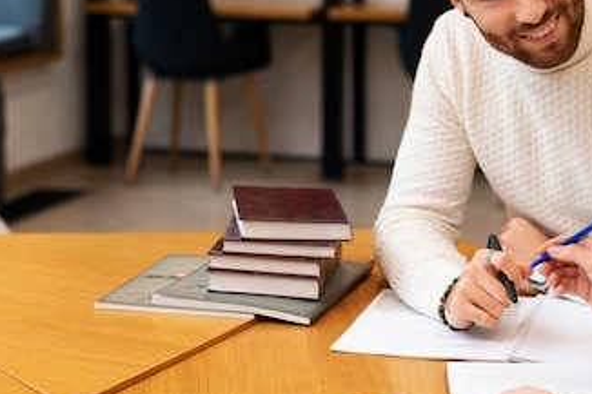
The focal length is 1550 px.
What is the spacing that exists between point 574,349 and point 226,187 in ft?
15.0

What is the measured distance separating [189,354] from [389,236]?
40cm

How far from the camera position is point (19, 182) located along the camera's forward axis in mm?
6342

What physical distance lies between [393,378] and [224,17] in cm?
481

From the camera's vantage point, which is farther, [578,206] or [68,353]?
[578,206]

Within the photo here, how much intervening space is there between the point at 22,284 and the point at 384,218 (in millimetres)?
482

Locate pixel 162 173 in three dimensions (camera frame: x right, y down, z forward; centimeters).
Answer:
(-57, -10, 663)

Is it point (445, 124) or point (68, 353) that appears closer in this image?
point (68, 353)

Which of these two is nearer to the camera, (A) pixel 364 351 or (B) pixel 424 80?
(A) pixel 364 351

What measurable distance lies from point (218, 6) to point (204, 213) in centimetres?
107

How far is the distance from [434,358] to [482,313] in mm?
84

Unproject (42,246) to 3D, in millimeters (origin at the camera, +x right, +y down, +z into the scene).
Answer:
(-360, 69, 2203)

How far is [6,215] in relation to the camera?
5651 millimetres

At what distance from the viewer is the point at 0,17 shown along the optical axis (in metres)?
6.32

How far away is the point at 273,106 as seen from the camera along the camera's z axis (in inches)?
275

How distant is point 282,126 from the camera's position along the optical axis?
6997mm

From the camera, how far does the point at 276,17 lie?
6260mm

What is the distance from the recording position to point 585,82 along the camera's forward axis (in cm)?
201

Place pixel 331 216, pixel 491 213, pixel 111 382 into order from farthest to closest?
pixel 491 213, pixel 331 216, pixel 111 382

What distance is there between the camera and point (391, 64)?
6.81 metres

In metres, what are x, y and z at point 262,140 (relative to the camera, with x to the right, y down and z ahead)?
(-0.14, -0.24, 6.65)

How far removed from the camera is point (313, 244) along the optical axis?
185 cm

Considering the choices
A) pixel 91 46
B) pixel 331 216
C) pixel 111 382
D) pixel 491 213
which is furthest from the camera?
pixel 91 46
